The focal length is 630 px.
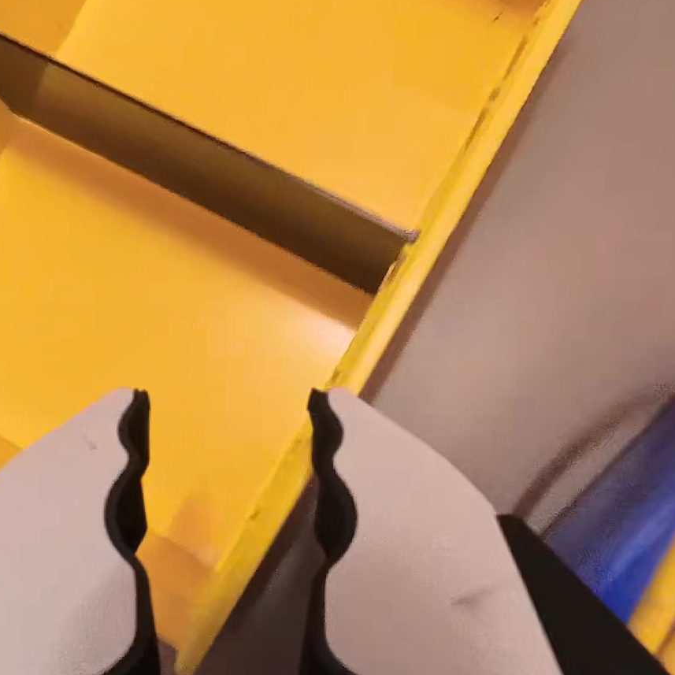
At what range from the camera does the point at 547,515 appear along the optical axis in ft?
0.834

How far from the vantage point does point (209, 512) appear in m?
0.252

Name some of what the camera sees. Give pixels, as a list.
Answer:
- dark divider (170, 163)

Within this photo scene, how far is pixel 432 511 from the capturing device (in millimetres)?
94

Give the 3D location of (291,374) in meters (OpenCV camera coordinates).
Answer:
(-0.021, 0.019, 0.264)

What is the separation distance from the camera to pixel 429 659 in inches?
2.74

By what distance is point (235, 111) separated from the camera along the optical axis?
29.1 centimetres

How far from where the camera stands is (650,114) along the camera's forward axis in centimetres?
28.9

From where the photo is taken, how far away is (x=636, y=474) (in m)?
0.215

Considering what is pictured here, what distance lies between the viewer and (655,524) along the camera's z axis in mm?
159
